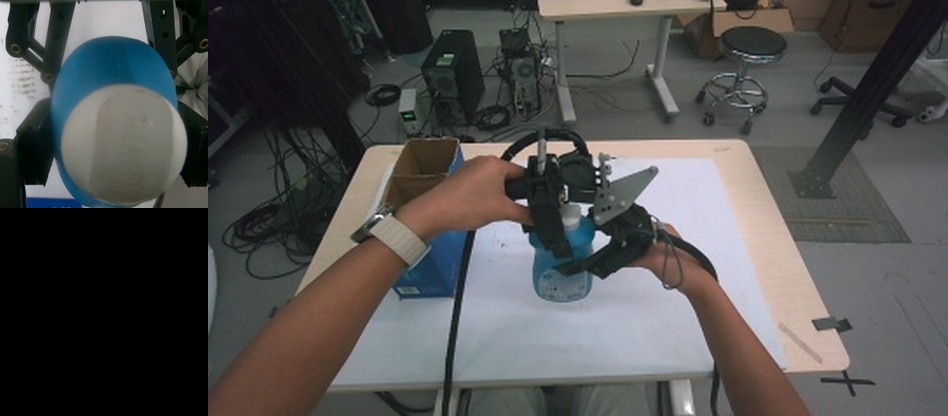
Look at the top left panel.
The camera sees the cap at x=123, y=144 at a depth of 0.058 m.
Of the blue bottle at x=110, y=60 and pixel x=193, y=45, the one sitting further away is pixel x=193, y=45.
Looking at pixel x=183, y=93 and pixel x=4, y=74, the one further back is pixel x=183, y=93.
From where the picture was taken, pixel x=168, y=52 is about 0.102 m away.
